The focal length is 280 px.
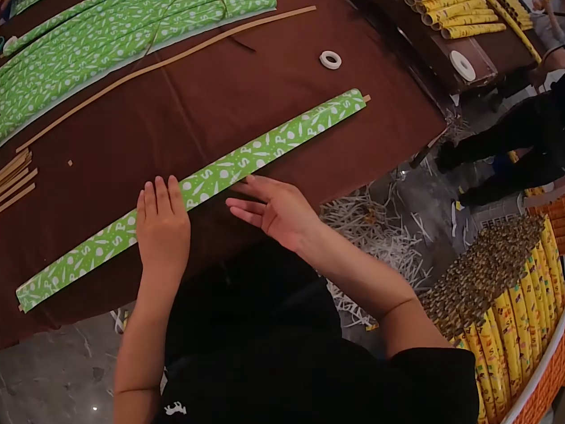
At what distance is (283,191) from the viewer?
1.176ft

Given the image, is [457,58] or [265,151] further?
[457,58]

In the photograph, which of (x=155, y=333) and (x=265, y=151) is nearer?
(x=155, y=333)

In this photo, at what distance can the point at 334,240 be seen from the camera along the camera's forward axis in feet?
1.14

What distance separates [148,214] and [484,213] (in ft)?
5.96

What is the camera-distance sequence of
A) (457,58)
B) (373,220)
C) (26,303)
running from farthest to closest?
1. (373,220)
2. (457,58)
3. (26,303)

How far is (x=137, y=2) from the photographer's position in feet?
1.37

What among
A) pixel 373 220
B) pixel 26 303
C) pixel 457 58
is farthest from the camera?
pixel 373 220

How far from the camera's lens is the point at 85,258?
31.6 cm

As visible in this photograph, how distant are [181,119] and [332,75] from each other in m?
0.30

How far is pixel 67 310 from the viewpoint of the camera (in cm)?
32.3

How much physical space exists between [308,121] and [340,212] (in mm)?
856

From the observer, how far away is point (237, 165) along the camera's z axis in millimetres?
387

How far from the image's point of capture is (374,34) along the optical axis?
542 mm

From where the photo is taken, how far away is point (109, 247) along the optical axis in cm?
32.9

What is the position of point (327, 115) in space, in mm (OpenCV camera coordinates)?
(79, -157, 432)

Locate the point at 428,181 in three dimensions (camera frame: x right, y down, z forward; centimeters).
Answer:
(82.8, -16.1, 137.7)

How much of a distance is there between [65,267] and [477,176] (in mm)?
2092

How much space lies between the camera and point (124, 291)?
1.213ft

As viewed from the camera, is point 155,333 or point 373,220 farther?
point 373,220

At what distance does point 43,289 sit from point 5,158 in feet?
0.98

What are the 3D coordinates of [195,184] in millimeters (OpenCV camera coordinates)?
(-121, -38, 369)

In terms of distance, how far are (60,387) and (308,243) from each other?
151.3 centimetres
